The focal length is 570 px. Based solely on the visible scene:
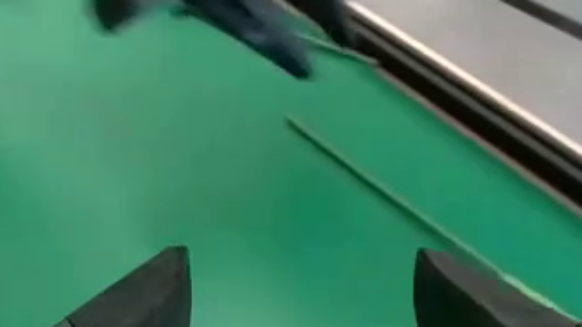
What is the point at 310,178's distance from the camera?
395 millimetres

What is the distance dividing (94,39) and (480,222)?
360 millimetres

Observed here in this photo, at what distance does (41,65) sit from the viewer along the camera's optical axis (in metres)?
0.480

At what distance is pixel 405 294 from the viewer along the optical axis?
337 mm

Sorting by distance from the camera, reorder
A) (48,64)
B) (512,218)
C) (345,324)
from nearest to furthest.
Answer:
(345,324) → (512,218) → (48,64)

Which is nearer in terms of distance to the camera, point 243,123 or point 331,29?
point 331,29

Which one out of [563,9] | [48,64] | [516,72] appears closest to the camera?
[48,64]

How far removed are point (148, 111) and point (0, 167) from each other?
11.8 centimetres

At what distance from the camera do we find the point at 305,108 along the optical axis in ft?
1.447

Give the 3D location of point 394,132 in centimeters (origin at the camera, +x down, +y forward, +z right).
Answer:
(-2.2, 42.2, 7.5)

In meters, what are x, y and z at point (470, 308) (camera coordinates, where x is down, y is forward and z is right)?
(0.021, 0.084, 0.026)

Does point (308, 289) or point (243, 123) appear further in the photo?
point (243, 123)

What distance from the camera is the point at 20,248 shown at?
14.16 inches

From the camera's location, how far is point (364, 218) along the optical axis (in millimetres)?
373

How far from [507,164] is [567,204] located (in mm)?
46

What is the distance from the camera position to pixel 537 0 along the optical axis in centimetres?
201.4

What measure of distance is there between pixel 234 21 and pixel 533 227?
22.5cm

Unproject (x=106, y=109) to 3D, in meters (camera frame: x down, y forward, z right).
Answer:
(-0.043, 0.444, -0.148)

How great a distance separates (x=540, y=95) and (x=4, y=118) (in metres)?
1.582

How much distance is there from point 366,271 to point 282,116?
0.474ft

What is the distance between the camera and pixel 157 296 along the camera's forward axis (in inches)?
3.15

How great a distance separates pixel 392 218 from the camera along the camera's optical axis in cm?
37.2

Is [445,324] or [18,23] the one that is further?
[18,23]
